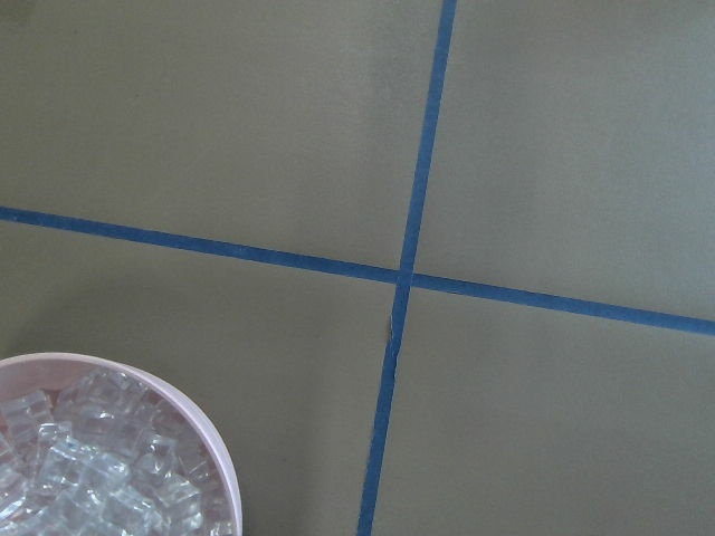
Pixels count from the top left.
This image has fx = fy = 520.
Distance of point (491, 32) from camera < 20 cm?

No

how far point (673, 174) from point (201, 297)
Tell me briefly.

Roughly 35.4 cm.

I'd like to know the distance between point (491, 32) and point (468, 402). Tell me briefly.

27.3 cm

